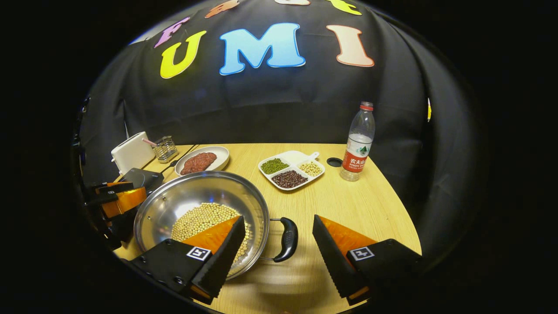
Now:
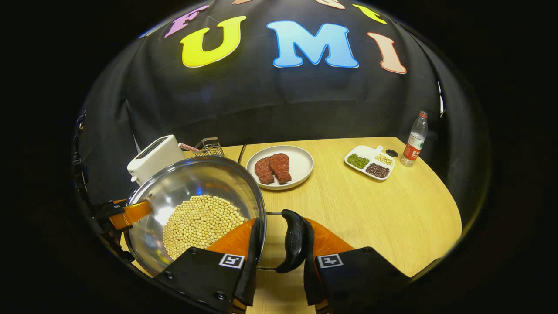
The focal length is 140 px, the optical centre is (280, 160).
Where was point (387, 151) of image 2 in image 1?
[330, 159]
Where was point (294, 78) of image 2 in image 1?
[238, 83]
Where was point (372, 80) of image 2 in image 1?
[323, 78]
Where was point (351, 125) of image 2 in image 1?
[296, 129]
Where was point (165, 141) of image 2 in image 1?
[137, 136]
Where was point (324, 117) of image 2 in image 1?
[265, 120]
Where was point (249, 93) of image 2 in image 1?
[201, 99]
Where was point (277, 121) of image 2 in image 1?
[223, 125]
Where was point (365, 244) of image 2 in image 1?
hidden
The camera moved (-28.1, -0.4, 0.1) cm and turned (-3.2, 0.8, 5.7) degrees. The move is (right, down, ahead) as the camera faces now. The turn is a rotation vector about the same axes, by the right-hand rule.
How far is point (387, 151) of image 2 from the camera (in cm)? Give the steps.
Same point in image 1: (330, 159)
Lens distortion: too large to triangulate
Depth ≈ 46.0 cm
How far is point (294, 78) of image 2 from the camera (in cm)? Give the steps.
Same point in image 1: (238, 83)
Lens distortion: too large to triangulate
Depth ≈ 46.2 cm
